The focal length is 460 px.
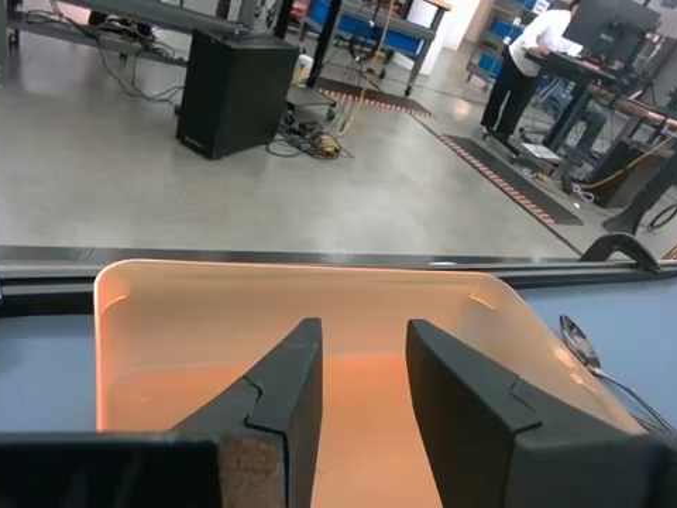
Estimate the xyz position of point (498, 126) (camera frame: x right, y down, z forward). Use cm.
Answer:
(153.2, -122.4, 442.9)

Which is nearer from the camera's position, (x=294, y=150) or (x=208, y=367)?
(x=208, y=367)

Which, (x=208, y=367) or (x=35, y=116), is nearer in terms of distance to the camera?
(x=208, y=367)

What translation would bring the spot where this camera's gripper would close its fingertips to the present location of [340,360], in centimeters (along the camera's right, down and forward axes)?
(-0.6, 4.9, 18.7)

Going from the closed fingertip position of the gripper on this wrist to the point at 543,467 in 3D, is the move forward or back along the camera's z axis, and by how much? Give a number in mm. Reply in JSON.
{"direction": "back", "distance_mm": 57}

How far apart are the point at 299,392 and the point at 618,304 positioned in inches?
21.65

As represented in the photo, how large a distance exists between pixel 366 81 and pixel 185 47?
82.61 inches

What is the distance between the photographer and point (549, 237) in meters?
3.084

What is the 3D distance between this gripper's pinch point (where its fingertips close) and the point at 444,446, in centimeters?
3.4

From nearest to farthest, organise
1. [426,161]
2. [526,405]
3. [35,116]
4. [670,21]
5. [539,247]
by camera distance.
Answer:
[526,405], [35,116], [539,247], [426,161], [670,21]

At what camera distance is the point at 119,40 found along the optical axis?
2.463m

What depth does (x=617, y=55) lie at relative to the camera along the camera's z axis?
3667 mm

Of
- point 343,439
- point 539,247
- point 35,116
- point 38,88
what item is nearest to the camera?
point 343,439

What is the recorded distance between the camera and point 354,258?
2.034 m

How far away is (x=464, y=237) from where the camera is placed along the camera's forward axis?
2.636 m

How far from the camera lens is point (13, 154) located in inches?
70.14

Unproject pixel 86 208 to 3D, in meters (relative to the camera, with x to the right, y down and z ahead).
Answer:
(-0.939, -0.171, 1.667)

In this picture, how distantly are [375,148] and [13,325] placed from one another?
3.168 meters

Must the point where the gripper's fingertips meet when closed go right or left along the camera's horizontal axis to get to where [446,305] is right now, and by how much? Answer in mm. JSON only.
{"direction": "right", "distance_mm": 67}

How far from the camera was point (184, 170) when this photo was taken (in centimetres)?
212.9

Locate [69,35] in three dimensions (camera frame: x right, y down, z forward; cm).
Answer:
(-142.2, -115.2, 236.2)

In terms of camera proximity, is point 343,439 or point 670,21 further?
point 670,21

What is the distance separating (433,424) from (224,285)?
0.569ft

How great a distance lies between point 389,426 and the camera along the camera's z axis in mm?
269

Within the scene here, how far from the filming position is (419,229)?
2511 millimetres

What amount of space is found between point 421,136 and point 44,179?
2.954m

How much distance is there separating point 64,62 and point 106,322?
3096 millimetres
